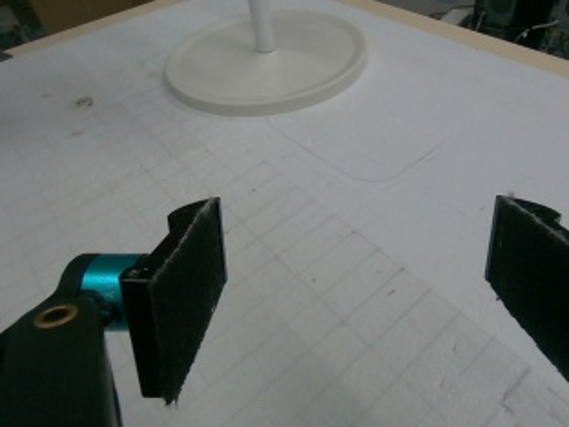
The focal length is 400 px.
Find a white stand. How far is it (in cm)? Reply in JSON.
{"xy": [241, 72], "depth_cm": 38.3}
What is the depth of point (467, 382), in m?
0.183
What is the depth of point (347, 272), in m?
0.229
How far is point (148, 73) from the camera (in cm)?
42.0
